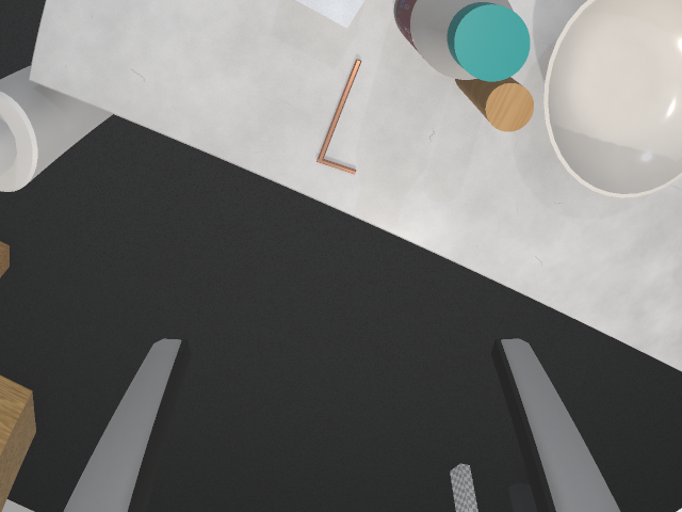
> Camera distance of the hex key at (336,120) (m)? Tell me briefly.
Approximately 0.30 m.
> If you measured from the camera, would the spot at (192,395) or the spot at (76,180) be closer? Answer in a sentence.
The spot at (76,180) is nearer the lens.
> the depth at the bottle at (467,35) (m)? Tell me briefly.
About 0.15 m from the camera.
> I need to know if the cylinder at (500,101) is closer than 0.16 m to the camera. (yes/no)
No
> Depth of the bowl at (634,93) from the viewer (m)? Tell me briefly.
0.28 m or so.
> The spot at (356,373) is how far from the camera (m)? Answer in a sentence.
I'd estimate 1.79 m.
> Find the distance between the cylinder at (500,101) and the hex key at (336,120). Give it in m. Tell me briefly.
Somewhere around 0.12 m.
